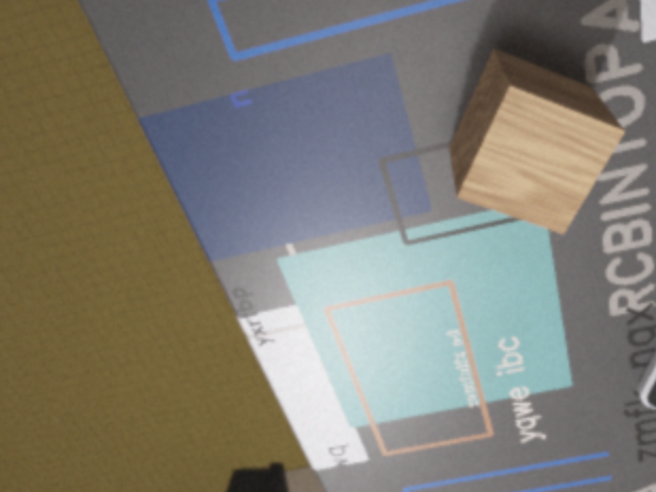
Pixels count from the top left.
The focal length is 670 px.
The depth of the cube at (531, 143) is 20.2 centimetres.
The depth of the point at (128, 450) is 144.7 centimetres.
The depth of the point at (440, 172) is 25.3 centimetres.
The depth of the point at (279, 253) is 27.8 centimetres.
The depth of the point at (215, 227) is 27.4 centimetres.
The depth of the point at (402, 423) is 32.4 centimetres.
